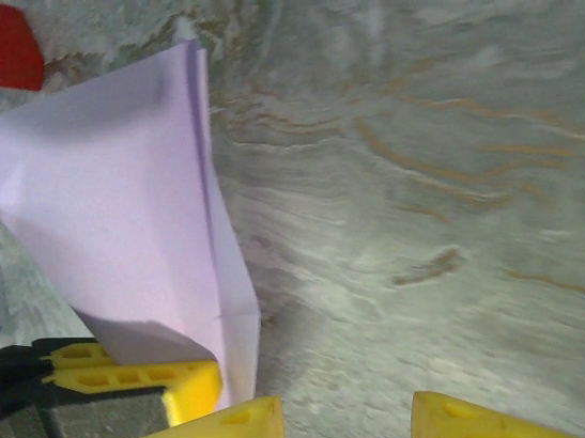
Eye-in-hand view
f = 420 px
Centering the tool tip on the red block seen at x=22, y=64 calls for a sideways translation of 0.232 m left.
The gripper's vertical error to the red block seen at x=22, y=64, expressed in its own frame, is 0.070 m up.
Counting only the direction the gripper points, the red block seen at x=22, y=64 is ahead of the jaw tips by 0.261 m.
